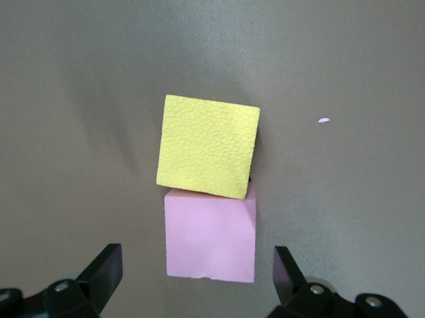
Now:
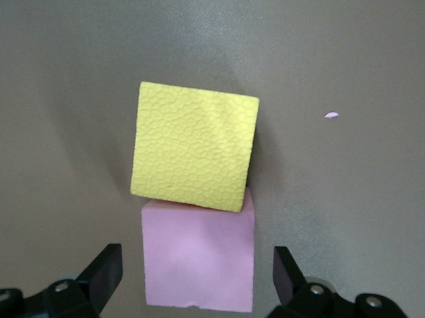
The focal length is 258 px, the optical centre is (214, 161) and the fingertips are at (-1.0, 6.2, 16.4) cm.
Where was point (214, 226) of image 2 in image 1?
[223, 211]
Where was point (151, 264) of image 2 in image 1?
[171, 241]
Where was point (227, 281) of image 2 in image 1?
[233, 257]
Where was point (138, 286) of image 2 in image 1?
[160, 260]
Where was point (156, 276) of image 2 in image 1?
[175, 252]
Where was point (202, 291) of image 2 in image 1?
[213, 264]
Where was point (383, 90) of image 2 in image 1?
[369, 99]
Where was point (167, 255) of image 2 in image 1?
[185, 234]
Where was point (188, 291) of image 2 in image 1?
[201, 265]
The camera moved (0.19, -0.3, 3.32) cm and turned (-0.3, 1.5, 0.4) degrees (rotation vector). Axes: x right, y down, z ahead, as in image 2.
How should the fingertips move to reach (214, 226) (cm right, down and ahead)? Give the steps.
In image 1: (223, 211)
Lens distortion: small
Corrected for the turn = (223, 211) rotated by (0.3, -1.5, -0.4) degrees = (217, 210)
Shift in y = 210 - 226 = -16 px
Pixels from centre = 210 - 161 = 49 px
Depth = (focal length · move down - pixels from centre · move ahead) / shift = (258 · (-0.3) - 49 · 3.32) / (-16) = (-77.4 - 162.68) / (-16) = -240.08 / (-16) = 15.0 cm
Right of the camera = (x - centre x) · depth / focal length = (214 - 214) · 15.0 / 258 = 0.0 cm
Down from the camera = (y - centre y) · depth / focal length = (226 - 161) · 15.0 / 258 = 3.8 cm
From the fingertips = (right, down, depth) - fingertips = (0.0, 3.8, 15.0) - (-1.0, 6.2, 16.4) = (1.0, -2.4, -1.4) cm
Between the fingers? no
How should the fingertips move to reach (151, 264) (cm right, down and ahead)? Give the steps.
In image 1: (171, 241)
Lens distortion: small
Corrected for the turn = (171, 241) rotated by (0.3, -1.5, -0.4) degrees = (165, 240)
Shift in y = 240 - 264 = -24 px
Pixels from centre = 240 - 161 = 79 px
Depth = (focal length · move down - pixels from centre · move ahead) / shift = (258 · (-0.3) - 79 · 3.32) / (-24) = (-77.4 - 262.28) / (-24) = -339.68 / (-24) = 14.2 cm
Right of the camera = (x - centre x) · depth / focal length = (151 - 214) · 14.2 / 258 = -3.5 cm
Down from the camera = (y - centre y) · depth / focal length = (264 - 161) · 14.2 / 258 = 5.7 cm
From the fingertips = (right, down, depth) - fingertips = (-3.5, 5.7, 14.2) - (-1.0, 6.2, 16.4) = (-2.5, -0.5, -2.2) cm
Between the fingers? maybe
